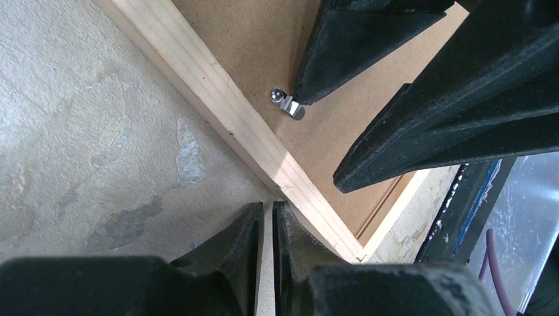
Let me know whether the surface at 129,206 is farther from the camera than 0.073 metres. yes
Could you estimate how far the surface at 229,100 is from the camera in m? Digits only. 0.109
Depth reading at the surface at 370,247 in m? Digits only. 0.188
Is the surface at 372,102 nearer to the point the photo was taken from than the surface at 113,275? no
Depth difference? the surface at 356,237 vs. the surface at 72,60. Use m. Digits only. 0.098
